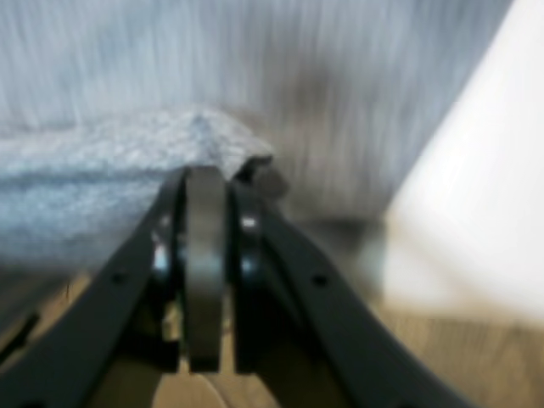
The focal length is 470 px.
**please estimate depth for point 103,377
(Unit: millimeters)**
~60 millimeters

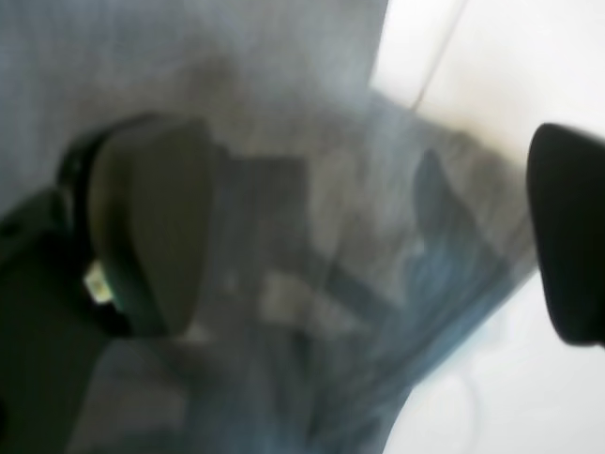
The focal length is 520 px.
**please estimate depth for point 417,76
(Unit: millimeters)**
~187 millimeters

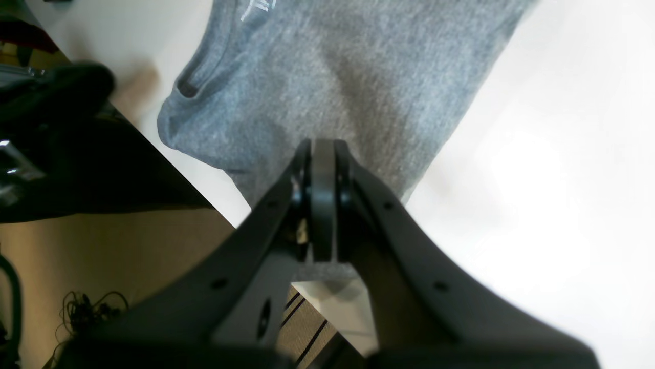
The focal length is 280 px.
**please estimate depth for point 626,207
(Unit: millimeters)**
~152 millimeters

